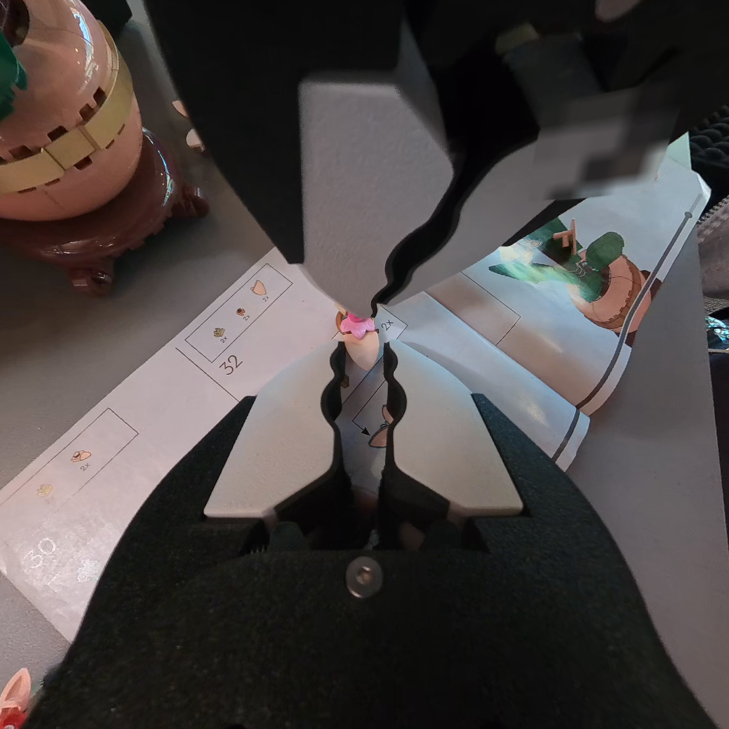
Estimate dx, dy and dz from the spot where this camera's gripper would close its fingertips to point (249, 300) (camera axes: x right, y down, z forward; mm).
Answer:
(-57, -23, 7)

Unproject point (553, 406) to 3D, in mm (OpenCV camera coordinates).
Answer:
(93, 21, 150)

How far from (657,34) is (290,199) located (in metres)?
0.05

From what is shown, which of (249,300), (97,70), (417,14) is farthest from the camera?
(249,300)

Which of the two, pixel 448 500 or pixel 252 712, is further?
pixel 448 500

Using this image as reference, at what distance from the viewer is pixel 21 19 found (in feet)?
0.31

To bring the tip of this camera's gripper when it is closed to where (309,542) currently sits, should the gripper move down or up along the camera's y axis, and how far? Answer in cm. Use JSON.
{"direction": "down", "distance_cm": 8.1}

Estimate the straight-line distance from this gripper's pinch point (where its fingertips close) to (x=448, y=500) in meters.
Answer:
0.09

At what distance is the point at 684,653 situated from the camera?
4.97 inches

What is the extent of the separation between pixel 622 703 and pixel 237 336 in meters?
0.15

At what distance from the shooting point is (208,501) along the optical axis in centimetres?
6.5

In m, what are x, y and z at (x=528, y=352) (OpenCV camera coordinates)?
(0.084, -0.006, 0.157)

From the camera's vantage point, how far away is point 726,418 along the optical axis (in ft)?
0.61

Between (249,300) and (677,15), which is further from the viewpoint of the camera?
(249,300)

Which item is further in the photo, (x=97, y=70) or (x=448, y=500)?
(x=97, y=70)

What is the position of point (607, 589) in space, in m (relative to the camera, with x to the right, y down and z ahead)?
(0.040, 0.038, 0.051)

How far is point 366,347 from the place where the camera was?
140 mm

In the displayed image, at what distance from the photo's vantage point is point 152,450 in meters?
0.13

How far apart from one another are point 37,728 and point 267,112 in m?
0.08

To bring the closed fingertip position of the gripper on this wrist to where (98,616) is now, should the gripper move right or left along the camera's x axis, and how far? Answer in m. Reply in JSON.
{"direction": "left", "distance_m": 0.043}

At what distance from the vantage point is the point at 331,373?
0.10 meters

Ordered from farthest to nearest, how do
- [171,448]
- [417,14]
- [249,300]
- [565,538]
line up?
[249,300], [171,448], [565,538], [417,14]

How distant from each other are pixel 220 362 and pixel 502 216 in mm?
126

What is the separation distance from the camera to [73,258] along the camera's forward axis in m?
0.13

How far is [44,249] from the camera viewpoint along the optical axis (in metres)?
0.12

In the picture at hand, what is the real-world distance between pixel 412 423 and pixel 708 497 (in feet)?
0.56

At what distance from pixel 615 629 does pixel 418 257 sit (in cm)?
8.4
